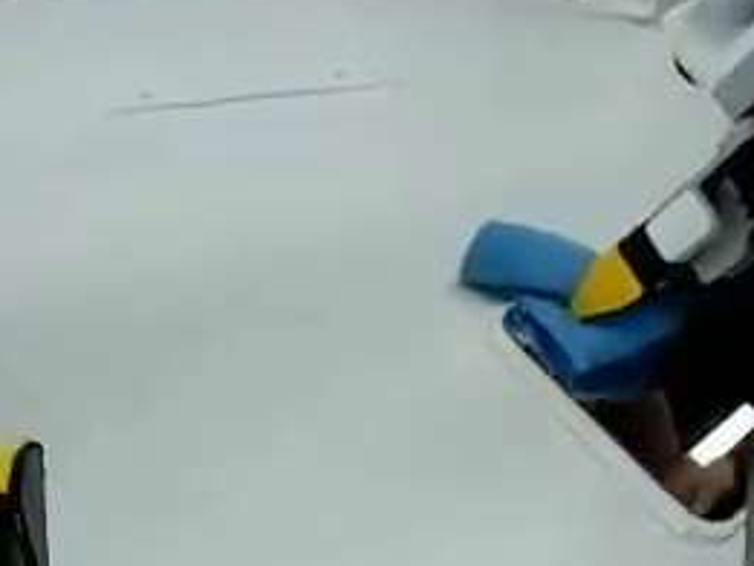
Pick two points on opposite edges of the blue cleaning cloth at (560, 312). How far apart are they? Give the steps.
Actual size: about 6.3 cm
Opposite edges: (536, 357), (593, 253)
Size in pixels = sqrt((593 - 536)^2 + (357 - 253)^2) = 119 px
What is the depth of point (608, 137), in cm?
59.3
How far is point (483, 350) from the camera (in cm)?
31.0
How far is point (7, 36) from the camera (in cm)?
69.7
